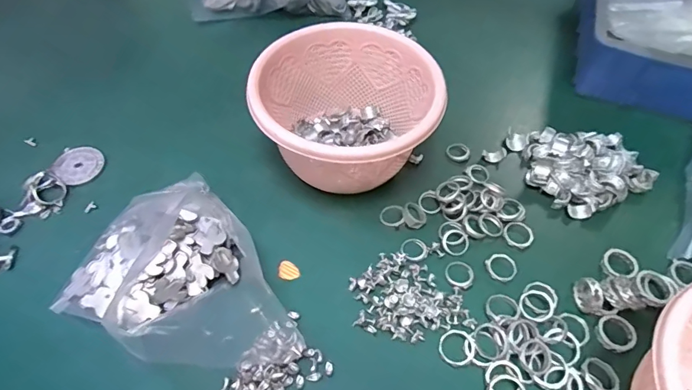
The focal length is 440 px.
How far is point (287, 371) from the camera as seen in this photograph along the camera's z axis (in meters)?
0.299

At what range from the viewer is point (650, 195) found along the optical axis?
390mm

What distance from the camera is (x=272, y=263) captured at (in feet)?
1.152

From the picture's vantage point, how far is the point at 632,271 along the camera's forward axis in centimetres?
34.1

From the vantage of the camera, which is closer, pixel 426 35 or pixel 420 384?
pixel 420 384

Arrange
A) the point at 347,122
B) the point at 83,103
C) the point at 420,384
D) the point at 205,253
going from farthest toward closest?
the point at 83,103
the point at 347,122
the point at 205,253
the point at 420,384

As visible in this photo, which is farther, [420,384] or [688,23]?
[688,23]

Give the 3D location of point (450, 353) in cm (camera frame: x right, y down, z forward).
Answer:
(7.3, 11.0, 30.7)

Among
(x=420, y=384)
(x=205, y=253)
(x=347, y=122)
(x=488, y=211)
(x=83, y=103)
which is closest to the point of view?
(x=420, y=384)

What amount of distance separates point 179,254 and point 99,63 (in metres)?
0.288

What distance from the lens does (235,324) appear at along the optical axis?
0.319 meters

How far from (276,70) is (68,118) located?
0.893ft

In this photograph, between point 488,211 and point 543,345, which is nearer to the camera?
point 543,345

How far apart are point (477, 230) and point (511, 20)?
1.042 feet

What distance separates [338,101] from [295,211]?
12.8cm

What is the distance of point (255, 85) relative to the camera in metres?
0.344

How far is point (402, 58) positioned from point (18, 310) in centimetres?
35.8

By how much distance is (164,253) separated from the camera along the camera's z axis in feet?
1.061

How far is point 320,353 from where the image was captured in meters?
0.308

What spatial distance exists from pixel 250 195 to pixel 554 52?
389 mm

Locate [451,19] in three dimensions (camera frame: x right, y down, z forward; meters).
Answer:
(0.131, -0.216, 0.546)

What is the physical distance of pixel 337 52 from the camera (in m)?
0.404

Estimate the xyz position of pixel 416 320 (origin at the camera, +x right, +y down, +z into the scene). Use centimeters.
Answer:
(5.1, 9.0, 31.8)
